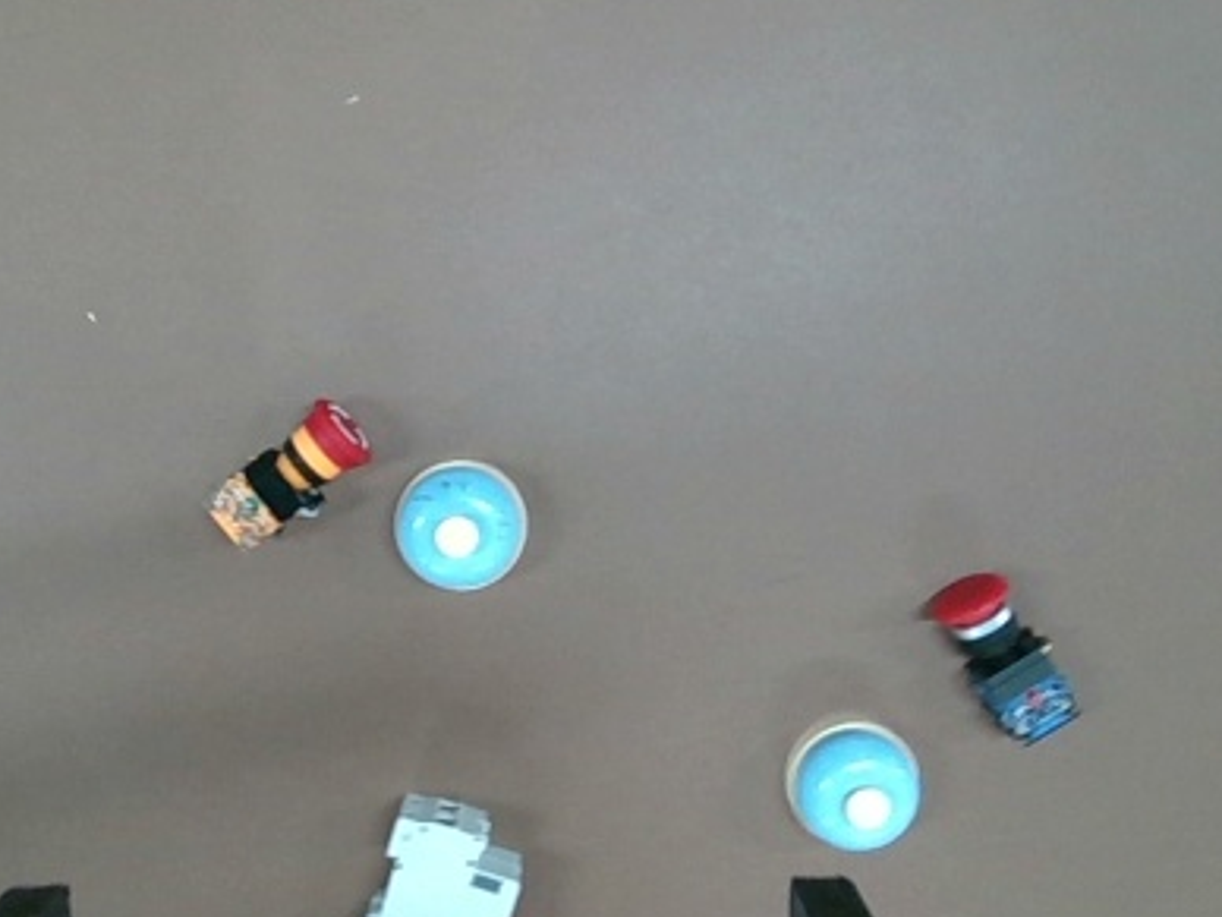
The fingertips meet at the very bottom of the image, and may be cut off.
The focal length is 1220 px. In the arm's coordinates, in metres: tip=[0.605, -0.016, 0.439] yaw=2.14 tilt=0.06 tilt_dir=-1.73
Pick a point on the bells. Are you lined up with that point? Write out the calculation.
Bells: pixel (461, 530)
Spot straight below the gripper: (522, 523)
Offset right in the picture ≈ -0.028 m
Offset up in the picture ≈ -0.002 m
Picture right, in the arm's axes = (cos(yaw), sin(yaw)) = (cos(2.14), sin(2.14)) = (-0.539, 0.842)
Picture up, in the arm's axes = (-sin(yaw), cos(yaw)) = (-0.842, -0.539)
Move = offset right · picture right + offset up · picture up = -0.028 · (-0.539, 0.842) + (-0.002) · (-0.842, -0.539) = (0.017, -0.022) m
New position = tip + move = (0.605, -0.016) + (0.017, -0.022) = (0.622, -0.038) m
Length of the move = √(0.017² + (-0.022)²) = 0.028 m
Lined up (within 0.02 m)? 0.028 ≥ 0.02, so no
